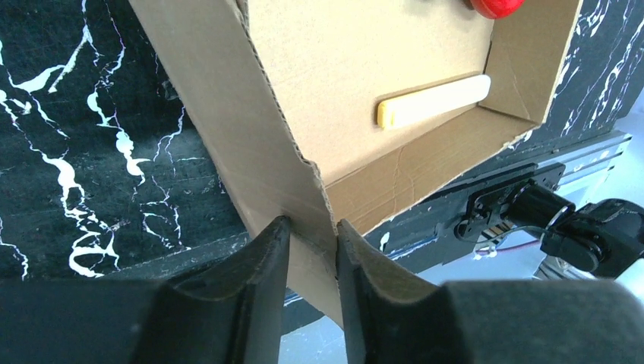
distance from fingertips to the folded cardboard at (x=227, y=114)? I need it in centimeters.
Distance is 6.0 cm.
